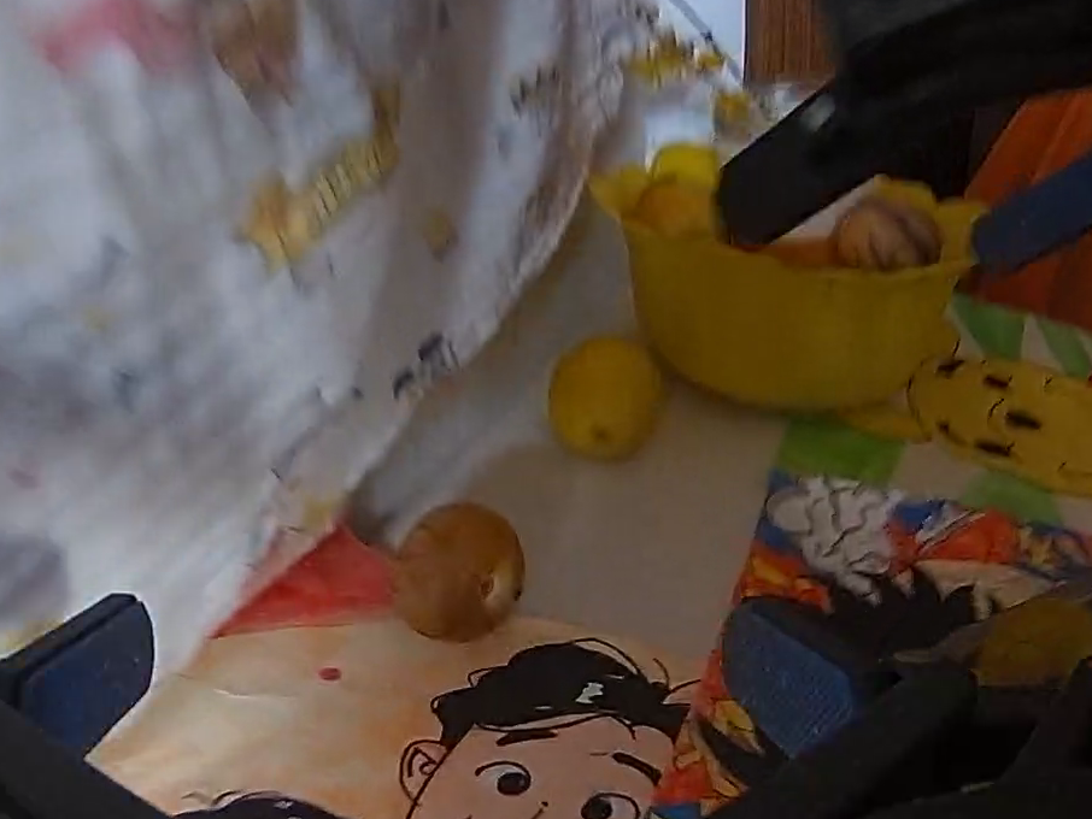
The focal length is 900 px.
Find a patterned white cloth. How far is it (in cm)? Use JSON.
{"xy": [10, 34], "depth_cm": 12.8}
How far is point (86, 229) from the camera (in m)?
0.153
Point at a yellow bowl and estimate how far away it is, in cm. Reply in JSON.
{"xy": [793, 335], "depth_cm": 38.9}
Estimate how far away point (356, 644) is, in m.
0.311
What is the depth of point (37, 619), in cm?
16.0
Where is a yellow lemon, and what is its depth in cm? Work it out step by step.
Location: (603, 395)
Edge pixels: (606, 336), (606, 461)
Apparent span = 461 - 336 = 125 px
True span: about 5.7 cm
Distance = focal length * true span / apparent span = 900 * 5.7 / 125 = 41.0 cm
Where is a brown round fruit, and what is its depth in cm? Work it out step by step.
Location: (462, 570)
Edge pixels: (459, 502), (459, 641)
Apparent span = 641 - 502 = 139 px
True span: about 4.9 cm
Distance = focal length * true span / apparent span = 900 * 4.9 / 139 = 31.7 cm
